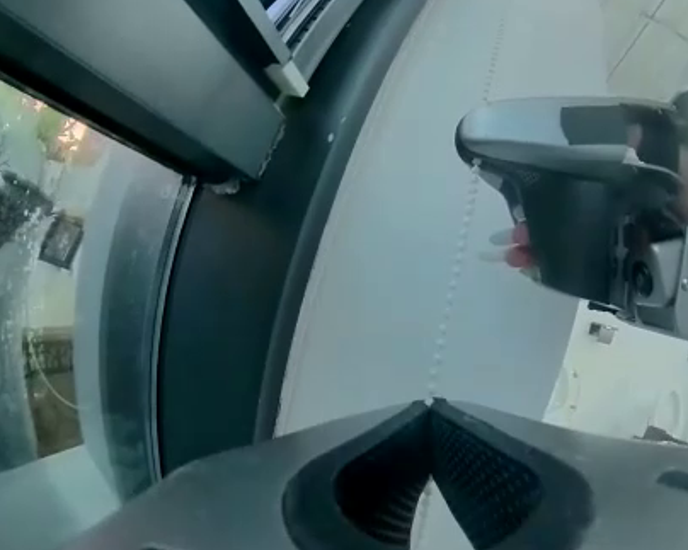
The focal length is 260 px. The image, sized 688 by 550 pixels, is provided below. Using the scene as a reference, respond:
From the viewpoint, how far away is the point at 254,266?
0.697 feet

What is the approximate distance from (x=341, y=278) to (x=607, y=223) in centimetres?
19.3

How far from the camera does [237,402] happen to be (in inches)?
8.52

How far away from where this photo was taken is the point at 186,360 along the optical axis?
0.228m

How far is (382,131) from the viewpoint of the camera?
222mm

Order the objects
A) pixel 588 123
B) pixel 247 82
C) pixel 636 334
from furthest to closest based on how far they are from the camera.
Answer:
pixel 636 334, pixel 247 82, pixel 588 123

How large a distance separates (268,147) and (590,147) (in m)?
0.219

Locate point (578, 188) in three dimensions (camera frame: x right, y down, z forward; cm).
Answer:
(9.8, -4.0, 7.8)

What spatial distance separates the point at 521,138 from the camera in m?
0.081

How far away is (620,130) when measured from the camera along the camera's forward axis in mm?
51

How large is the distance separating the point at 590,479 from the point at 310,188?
22.0 cm

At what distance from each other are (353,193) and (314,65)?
0.115 m

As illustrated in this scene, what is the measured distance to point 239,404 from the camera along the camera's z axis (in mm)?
216

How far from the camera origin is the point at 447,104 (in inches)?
7.99

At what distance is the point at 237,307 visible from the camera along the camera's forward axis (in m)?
0.216

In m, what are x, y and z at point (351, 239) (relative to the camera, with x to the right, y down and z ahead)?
(0.006, -0.031, 0.224)

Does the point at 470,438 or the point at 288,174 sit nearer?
the point at 470,438

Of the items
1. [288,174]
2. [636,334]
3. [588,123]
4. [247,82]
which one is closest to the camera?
[588,123]

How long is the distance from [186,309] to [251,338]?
7.2 centimetres

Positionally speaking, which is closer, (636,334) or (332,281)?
(332,281)

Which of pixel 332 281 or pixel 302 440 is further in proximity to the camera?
pixel 332 281

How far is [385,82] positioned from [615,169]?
236 mm

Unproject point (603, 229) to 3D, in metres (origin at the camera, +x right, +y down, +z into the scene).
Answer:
(0.116, -0.023, 0.077)
